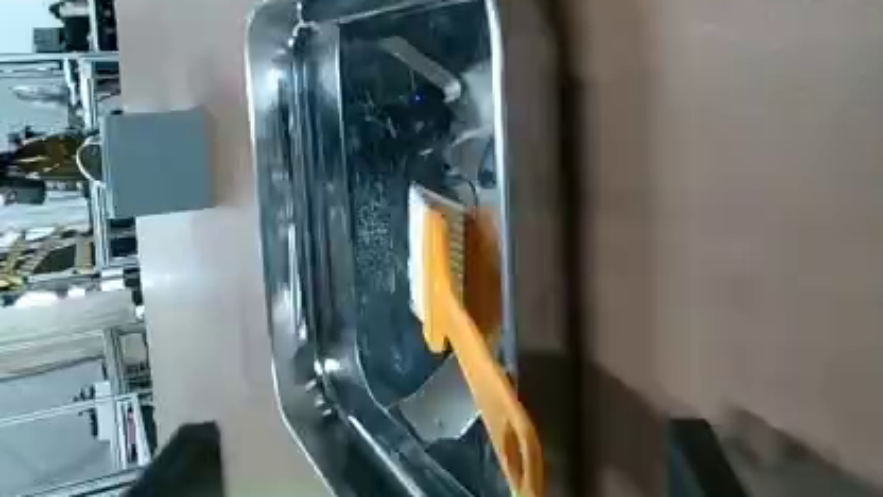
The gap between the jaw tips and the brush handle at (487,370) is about 3.5 centimetres.
